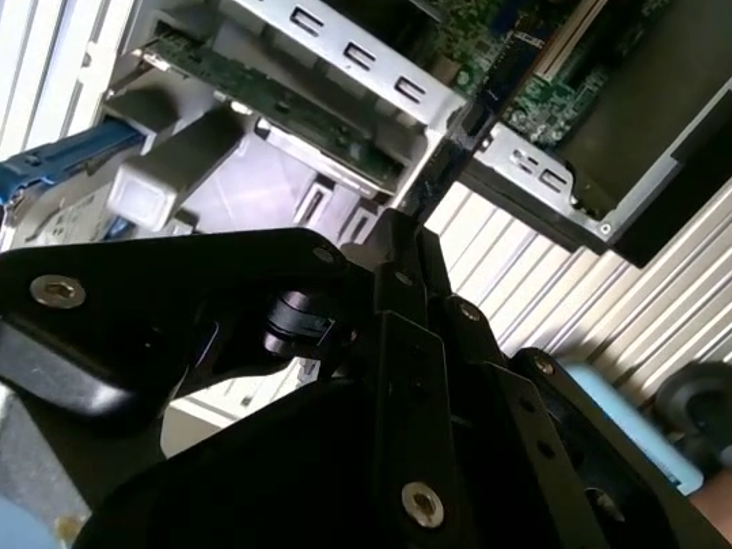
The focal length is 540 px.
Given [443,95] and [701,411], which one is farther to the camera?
[701,411]

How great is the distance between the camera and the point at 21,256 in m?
0.075

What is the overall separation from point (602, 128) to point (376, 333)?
28.7cm

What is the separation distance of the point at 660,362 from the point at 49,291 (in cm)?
49.9

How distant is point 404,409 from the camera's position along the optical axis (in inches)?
2.97

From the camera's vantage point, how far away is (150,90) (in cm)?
36.6

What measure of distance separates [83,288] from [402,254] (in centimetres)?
7.6

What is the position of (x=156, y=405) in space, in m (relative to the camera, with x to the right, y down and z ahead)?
(-0.027, 0.017, 0.070)

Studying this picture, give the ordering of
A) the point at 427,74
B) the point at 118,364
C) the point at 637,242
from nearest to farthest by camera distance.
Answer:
the point at 118,364 → the point at 427,74 → the point at 637,242

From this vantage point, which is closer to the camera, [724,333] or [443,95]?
[443,95]

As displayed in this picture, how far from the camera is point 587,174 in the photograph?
1.032 feet

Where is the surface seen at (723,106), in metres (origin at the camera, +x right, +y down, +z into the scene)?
(0.139, -0.065, 0.201)

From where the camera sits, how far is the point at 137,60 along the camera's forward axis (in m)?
0.277

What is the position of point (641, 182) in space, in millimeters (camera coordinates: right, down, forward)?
(115, -38, 219)

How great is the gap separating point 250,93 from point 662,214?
224 millimetres

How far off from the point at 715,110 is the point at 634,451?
16.8 cm

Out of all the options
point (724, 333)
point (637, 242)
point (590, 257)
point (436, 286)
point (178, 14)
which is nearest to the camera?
point (436, 286)

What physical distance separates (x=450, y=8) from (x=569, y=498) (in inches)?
12.66

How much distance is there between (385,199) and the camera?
1.073 ft

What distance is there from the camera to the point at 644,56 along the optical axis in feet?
1.032

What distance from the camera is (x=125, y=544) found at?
53 mm

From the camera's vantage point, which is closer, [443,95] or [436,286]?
[436,286]

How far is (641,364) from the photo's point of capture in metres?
0.466
